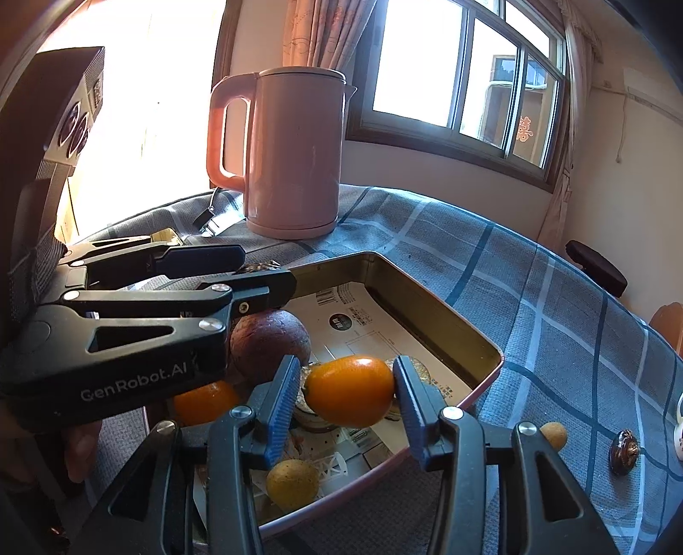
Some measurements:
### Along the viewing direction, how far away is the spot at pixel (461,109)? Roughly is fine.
1039mm

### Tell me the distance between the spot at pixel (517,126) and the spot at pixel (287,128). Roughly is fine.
1753mm

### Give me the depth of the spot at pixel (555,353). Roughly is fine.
205mm

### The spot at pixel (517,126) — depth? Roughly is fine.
1174mm

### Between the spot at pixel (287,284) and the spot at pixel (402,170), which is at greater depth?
the spot at pixel (402,170)

